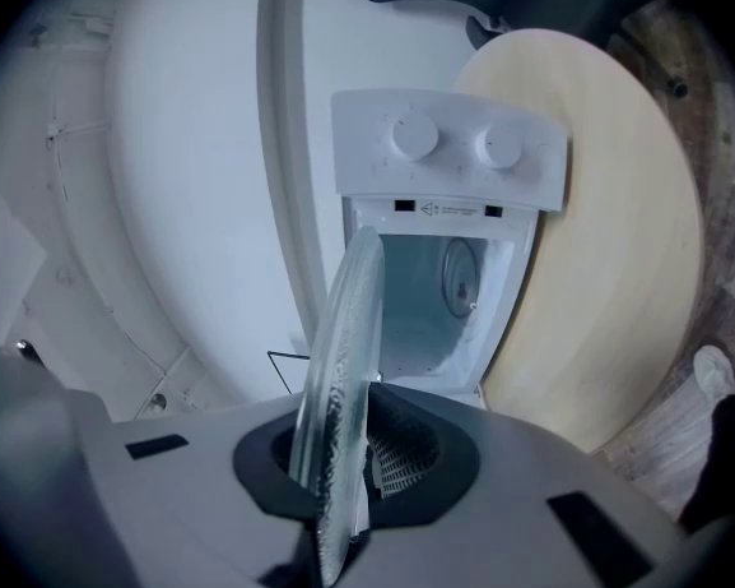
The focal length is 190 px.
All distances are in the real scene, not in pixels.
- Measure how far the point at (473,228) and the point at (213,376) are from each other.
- About 3076mm
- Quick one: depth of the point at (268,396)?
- About 2043mm
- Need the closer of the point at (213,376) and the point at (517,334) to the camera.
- The point at (517,334)
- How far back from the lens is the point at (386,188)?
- About 158mm
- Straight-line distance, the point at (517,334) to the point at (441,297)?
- About 281mm
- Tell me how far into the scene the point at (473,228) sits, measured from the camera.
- About 197mm
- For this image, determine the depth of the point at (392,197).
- About 188mm
